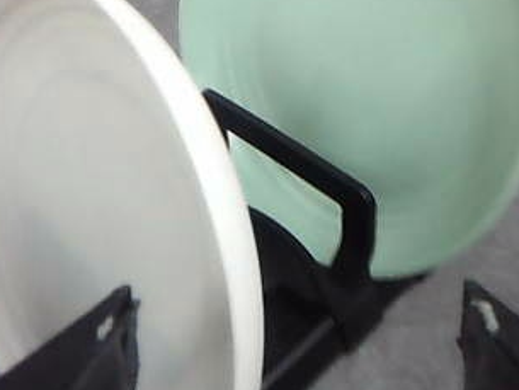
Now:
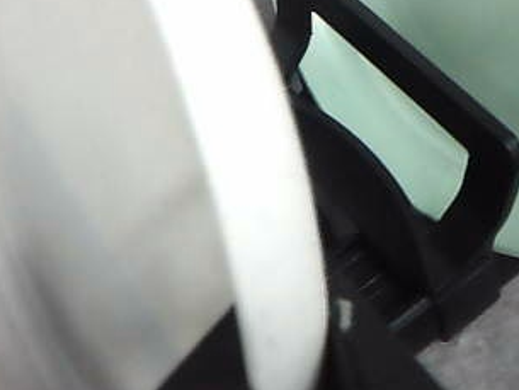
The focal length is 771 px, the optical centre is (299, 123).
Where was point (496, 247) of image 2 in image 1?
[372, 275]
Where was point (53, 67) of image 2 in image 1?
[63, 170]
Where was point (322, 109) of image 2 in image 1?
hidden
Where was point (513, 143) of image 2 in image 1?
[367, 195]
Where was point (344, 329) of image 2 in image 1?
on the gripper
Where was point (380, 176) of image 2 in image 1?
[288, 240]
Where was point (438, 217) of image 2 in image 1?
[330, 263]
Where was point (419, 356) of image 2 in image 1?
[331, 367]
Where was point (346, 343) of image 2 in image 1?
on the gripper
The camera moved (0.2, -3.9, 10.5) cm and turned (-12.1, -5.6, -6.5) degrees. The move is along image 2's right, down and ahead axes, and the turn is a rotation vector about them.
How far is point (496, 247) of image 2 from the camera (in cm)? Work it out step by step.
Same point in image 1: (372, 275)
Lens distortion: small
Corrected for the turn = (372, 275) rotated by (12.1, 5.6, 6.5) degrees = (438, 123)
Shift in y = 123 - 247 = -124 px
Pixels from centre = 123 - 123 = 0 px
Depth = (focal length * move down - pixels from centre * move ahead) / shift = (771 * (-3.9) - 0 * 10.5) / (-124) = (-3006.9 - 0) / (-124) = -3006.9 / (-124) = 24.2 cm
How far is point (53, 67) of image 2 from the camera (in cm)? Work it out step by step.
Same point in image 1: (63, 170)
Lens distortion: small
Corrected for the turn = (63, 170) rotated by (12.1, 5.6, 6.5) degrees = (146, -15)
Shift in x = 146 - 53 = 93 px
Pixels from centre = 146 - 299 = -153 px
Depth = (focal length * move right - pixels from centre * move ahead) / shift = (771 * 0.2 - (-153) * 10.5) / 93 = (154.2 - (-1606.5)) / 93 = 1760.7 / 93 = 18.9 cm
